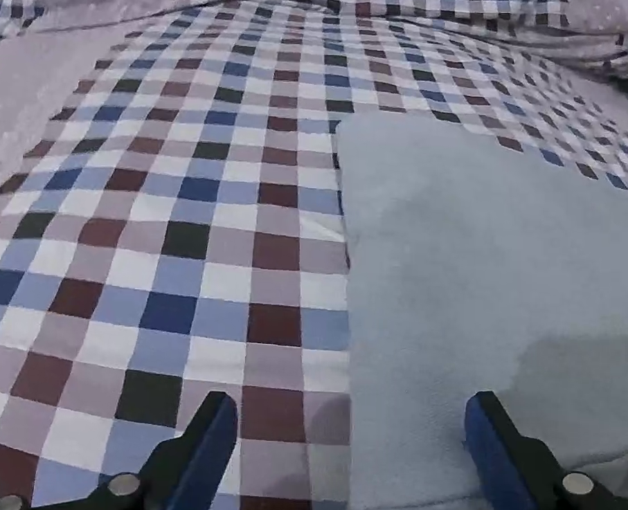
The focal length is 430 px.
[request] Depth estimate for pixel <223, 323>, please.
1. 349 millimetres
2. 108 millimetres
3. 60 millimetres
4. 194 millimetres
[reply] 4.
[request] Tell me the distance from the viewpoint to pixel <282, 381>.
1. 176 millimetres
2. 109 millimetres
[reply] 1.
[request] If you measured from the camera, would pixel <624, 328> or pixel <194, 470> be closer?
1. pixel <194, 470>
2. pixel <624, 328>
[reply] 1.
